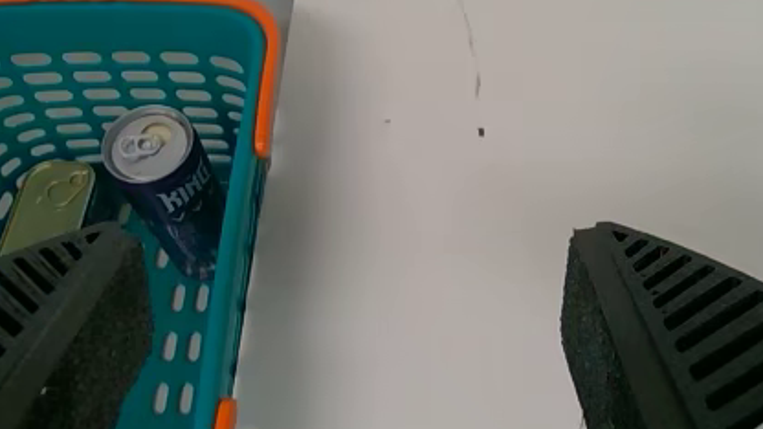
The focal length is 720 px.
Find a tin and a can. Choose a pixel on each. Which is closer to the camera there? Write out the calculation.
Tin: at (48, 202), depth ≈ 53.1 cm
Can: at (169, 180), depth ≈ 41.9 cm
Comparison: 41.9 < 53.1
Answer: can
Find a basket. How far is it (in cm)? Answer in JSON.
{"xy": [237, 281], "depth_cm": 34.2}
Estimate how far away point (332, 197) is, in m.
0.422
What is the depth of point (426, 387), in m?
0.367
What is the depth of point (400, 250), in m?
0.405
